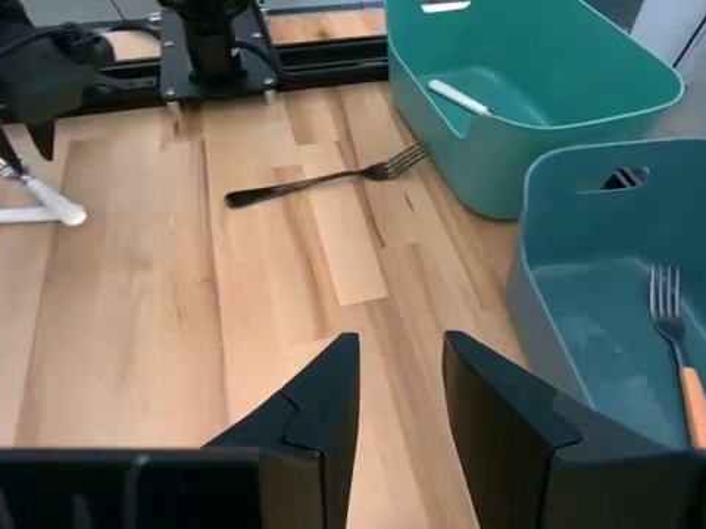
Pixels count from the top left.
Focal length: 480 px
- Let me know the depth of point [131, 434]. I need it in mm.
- 316 millimetres
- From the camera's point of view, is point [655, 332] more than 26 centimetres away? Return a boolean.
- True
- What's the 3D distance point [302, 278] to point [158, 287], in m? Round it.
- 0.12 metres
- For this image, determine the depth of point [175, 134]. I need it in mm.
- 509 millimetres
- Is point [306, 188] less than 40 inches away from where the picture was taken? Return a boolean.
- True
